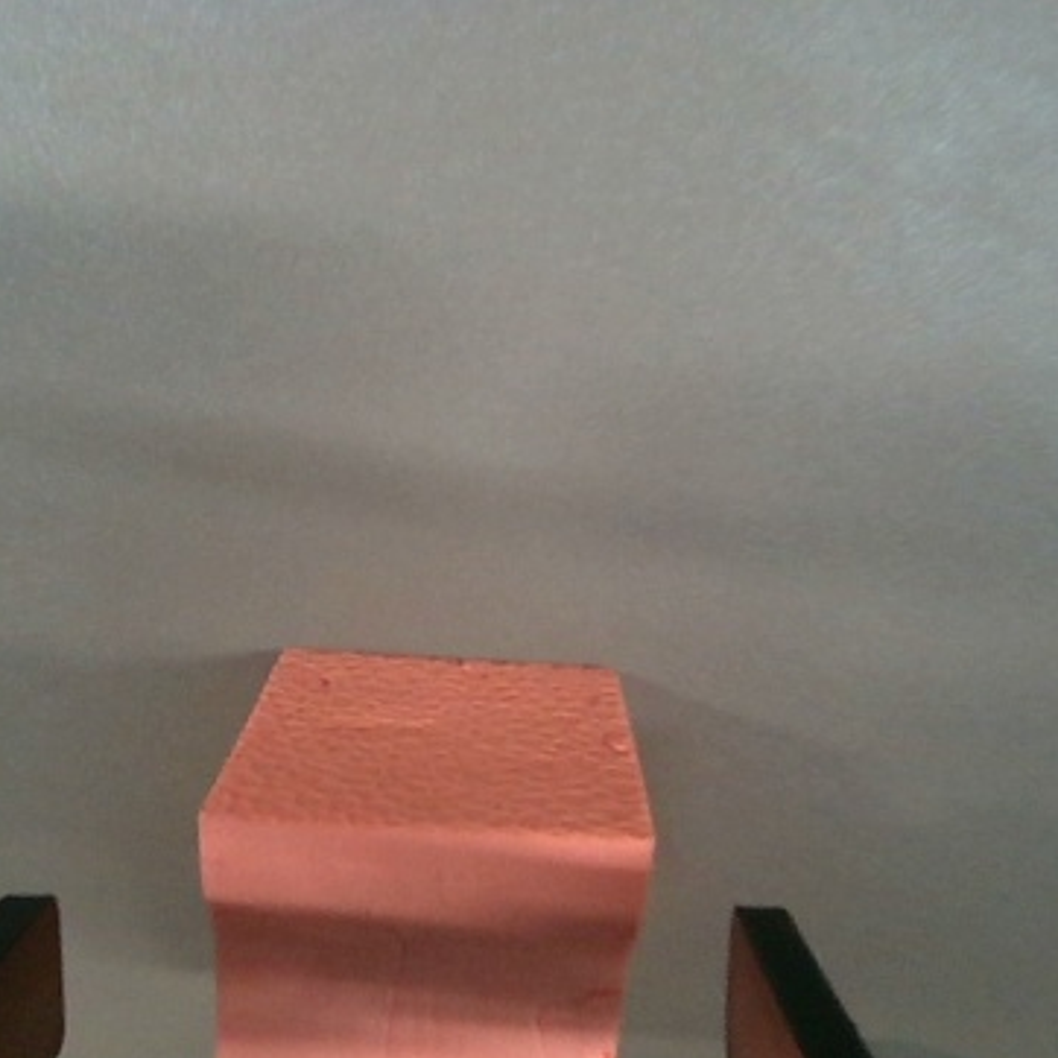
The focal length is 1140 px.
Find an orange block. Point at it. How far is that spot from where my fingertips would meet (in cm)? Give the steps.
Where the fingertips would meet: pixel (396, 969), depth ≈ 16.4 cm
Orange block: pixel (431, 828), depth ≈ 14.4 cm
Ahead = object depth − fingertip depth = 14.4 − 16.4 = -2.0 cm
Right of the fingertips ≈ 0.6 cm
Down from the fingertips ≈ -2.6 cm
Total distance = √(ahead² + right² + down²) = √((-2.0)² + 0.6² + (-2.6)²) = 3.3 cm
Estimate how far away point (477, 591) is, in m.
0.195
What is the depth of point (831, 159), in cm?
17.2
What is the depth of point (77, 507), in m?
0.195
